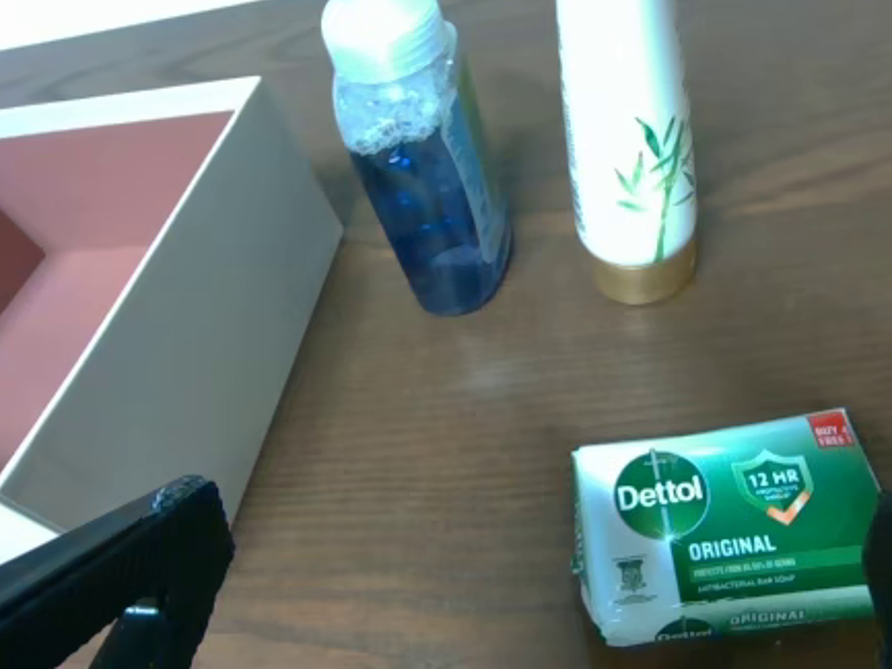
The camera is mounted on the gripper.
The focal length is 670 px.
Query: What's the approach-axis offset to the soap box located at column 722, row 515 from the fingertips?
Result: 7.6 cm
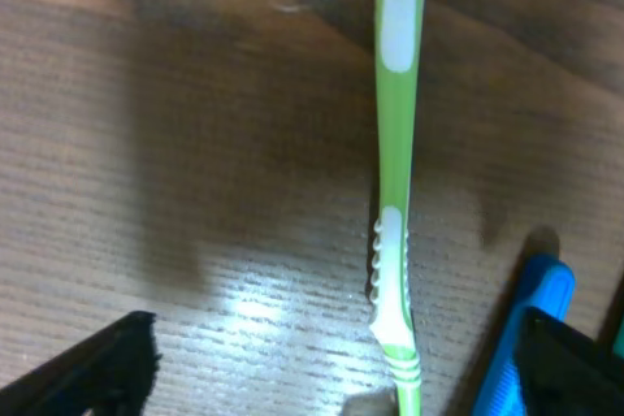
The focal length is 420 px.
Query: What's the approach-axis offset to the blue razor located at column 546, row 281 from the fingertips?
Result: 1.4 cm
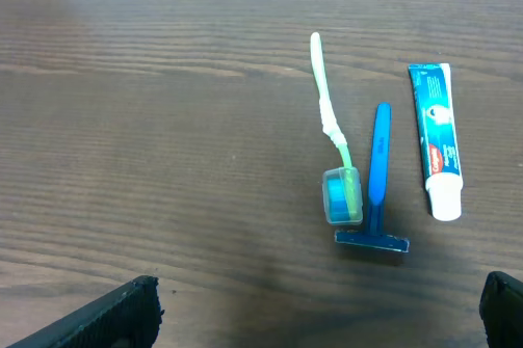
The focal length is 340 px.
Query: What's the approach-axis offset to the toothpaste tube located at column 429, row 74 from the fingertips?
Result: 19.3 cm
